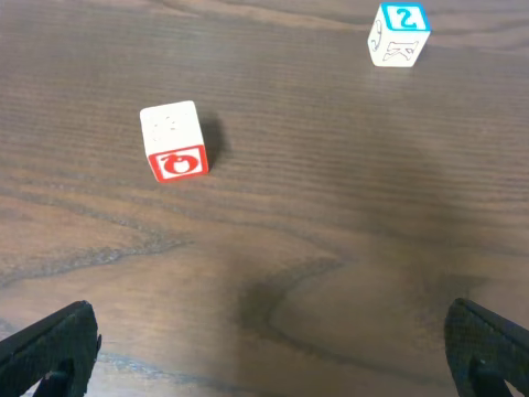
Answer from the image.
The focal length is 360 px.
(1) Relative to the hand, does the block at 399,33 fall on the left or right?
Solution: Right
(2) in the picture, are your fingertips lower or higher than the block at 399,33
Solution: Lower
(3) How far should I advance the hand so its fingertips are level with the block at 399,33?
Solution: Roughly 18.5 cm
